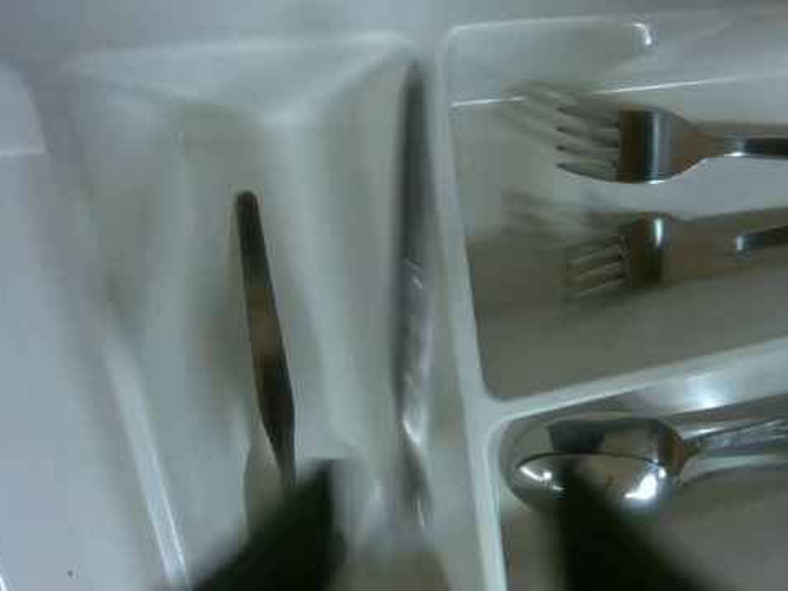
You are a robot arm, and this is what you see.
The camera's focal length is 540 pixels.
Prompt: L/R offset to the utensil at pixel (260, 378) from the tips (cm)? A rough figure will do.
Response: left: 6cm

